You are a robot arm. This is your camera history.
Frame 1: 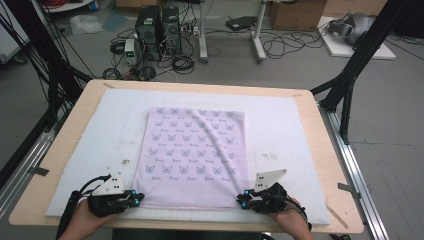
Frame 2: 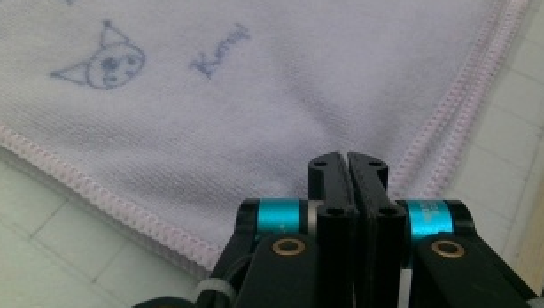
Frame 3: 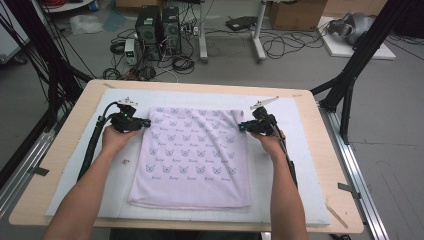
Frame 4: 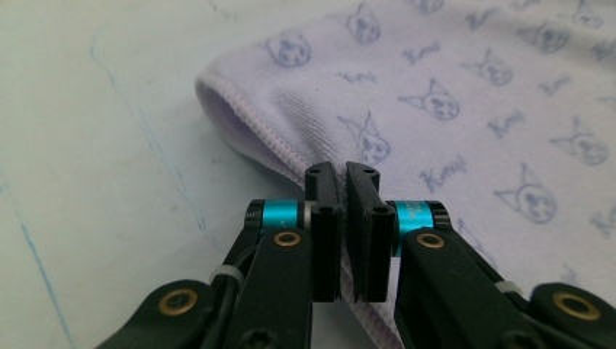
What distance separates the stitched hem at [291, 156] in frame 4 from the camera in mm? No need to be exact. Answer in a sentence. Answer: The stitched hem at [291, 156] in frame 4 sits about 107 millimetres away.
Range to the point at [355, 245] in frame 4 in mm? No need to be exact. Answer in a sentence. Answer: That's 86 millimetres.
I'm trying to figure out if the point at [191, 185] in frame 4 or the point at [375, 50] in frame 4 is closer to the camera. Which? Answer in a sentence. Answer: The point at [191, 185] in frame 4 is in front.
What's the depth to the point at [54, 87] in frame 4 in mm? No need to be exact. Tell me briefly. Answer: About 144 millimetres.
